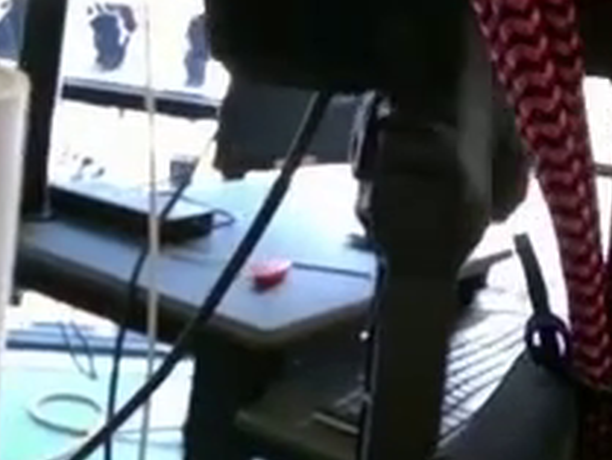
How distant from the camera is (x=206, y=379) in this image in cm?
95.0

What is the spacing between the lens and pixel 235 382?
0.932 metres

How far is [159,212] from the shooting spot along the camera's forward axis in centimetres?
109.7

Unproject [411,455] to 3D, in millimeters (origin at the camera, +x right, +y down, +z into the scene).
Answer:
(55, 115, 484)

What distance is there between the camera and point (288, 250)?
1.148m

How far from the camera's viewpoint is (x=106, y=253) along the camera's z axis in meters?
1.065

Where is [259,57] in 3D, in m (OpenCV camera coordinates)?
(-0.008, -0.035, 0.195)

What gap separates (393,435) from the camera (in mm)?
480

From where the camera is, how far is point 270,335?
915mm

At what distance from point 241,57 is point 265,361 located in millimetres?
741

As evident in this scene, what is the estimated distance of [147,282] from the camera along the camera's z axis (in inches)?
38.76

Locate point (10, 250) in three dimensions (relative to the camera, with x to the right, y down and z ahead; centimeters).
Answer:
(-9.6, 0.7, 34.3)

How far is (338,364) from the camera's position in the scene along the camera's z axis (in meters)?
0.997

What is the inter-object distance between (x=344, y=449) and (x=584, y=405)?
78.6 cm
